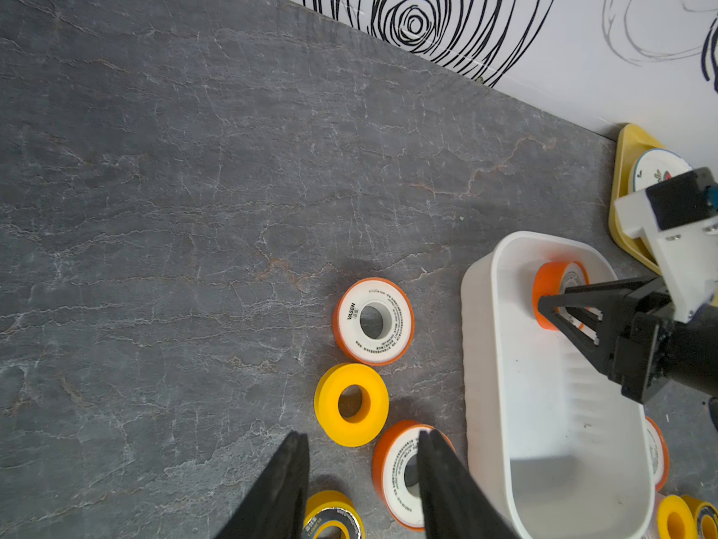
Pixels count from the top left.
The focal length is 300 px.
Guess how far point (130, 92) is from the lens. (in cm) 26.6
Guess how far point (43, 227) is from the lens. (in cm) 22.5
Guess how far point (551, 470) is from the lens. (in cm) 30.1
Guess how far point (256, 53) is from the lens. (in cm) 31.4
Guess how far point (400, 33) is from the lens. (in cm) 38.8
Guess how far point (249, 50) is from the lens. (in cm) 31.2
